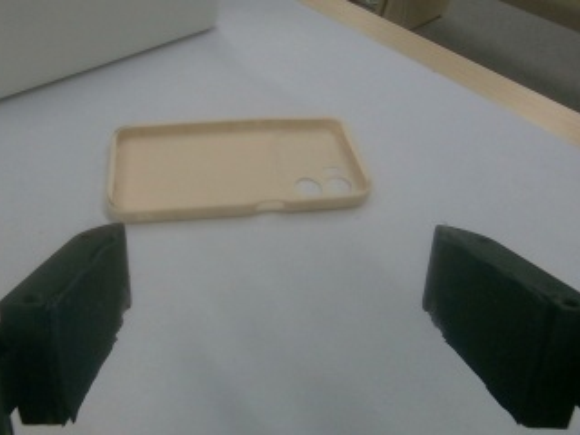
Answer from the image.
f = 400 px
Input: If you measured the case with a tape, what would you get along its longest side? Measure in inches.
Output: Physically, the case is about 6.7 inches in length.
Input: Depth to the white bin, please. Measure in inches.
Output: From where the picture was taken, the white bin is about 11.0 inches away.
